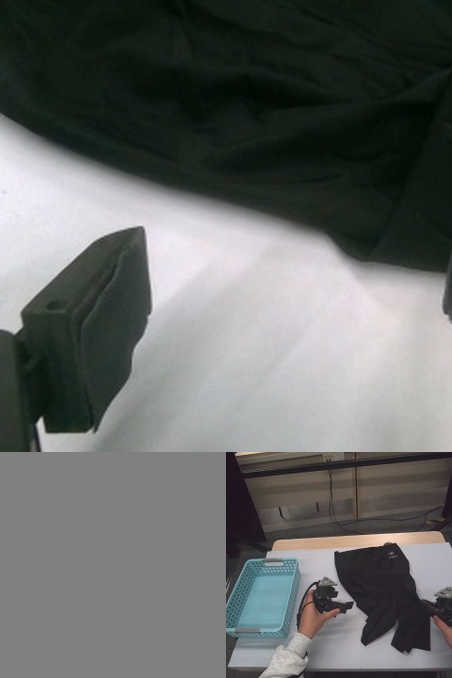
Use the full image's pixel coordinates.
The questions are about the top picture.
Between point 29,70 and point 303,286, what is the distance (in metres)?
0.131

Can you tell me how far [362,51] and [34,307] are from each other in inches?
6.97

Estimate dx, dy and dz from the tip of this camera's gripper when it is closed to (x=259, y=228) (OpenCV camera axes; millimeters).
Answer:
(-6, -7, 37)

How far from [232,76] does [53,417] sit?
0.141m

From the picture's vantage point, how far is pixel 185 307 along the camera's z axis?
131mm

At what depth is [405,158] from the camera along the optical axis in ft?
0.519

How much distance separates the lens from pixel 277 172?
0.158m

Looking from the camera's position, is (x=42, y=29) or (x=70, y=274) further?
(x=42, y=29)

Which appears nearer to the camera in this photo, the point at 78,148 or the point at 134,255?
the point at 134,255

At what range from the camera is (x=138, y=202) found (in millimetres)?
148

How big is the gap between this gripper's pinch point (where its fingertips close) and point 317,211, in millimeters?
44

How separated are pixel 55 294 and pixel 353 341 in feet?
0.320

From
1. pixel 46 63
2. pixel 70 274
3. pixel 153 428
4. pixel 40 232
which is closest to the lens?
pixel 70 274

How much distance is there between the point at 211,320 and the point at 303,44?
12.9cm

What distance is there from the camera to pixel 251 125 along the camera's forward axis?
0.548 ft

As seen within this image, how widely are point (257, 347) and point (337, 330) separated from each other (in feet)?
0.093

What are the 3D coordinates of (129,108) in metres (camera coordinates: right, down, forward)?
(-0.038, -0.046, 0.164)

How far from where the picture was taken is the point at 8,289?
0.127m

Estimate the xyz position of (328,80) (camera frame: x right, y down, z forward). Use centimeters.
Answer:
(4.5, -6.3, 17.4)

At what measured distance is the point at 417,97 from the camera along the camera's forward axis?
0.512 feet

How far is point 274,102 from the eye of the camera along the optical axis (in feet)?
0.559

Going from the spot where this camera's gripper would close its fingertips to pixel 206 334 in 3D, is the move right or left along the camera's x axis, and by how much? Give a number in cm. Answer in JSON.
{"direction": "left", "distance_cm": 2.4}

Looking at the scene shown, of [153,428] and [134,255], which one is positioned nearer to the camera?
[134,255]

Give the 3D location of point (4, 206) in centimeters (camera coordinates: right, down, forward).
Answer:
(-7.3, -0.7, 14.0)

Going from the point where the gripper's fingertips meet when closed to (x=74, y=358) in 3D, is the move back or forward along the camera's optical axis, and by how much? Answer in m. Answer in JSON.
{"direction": "back", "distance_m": 0.045}

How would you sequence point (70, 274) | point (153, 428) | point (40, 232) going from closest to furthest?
point (70, 274) < point (153, 428) < point (40, 232)

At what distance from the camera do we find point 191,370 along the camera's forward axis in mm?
122
